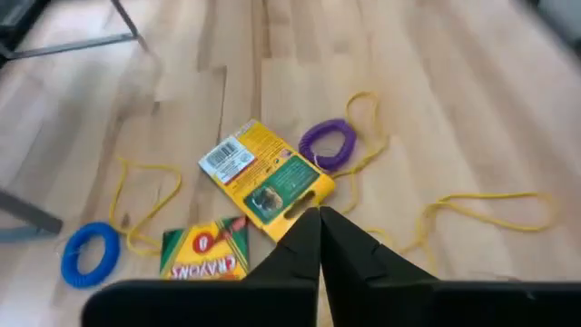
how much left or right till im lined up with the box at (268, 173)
3.2 cm to the left
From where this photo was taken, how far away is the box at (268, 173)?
25.8 cm
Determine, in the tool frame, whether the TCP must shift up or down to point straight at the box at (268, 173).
down
